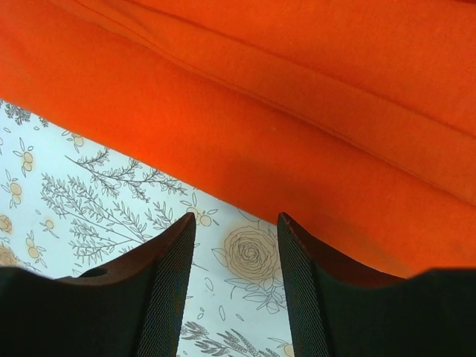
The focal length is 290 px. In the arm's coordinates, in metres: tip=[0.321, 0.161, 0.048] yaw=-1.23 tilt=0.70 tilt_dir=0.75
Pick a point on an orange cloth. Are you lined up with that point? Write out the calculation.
Orange cloth: at (324, 111)
Where the gripper would land if lowered vertically: (252, 201)
Error right in the image ≈ 0.039 m
Error up in the image ≈ 0.053 m
Image right, in the arm's axes = (cos(yaw), sin(yaw)) = (cos(-1.23), sin(-1.23)) = (0.334, -0.942)
Image up, in the arm's axes = (-sin(yaw), cos(yaw)) = (0.942, 0.334)
Move = error right · image right + error up · image up = 0.039 · (0.334, -0.942) + 0.053 · (0.942, 0.334) = (0.063, -0.019) m
New position = tip + move = (0.321, 0.161) + (0.063, -0.019) = (0.384, 0.142) m
Length of the move = √(0.063² + (-0.019)²) = 0.066 m
Lined up (within 0.02 m)? 0.066 ≥ 0.02, so no
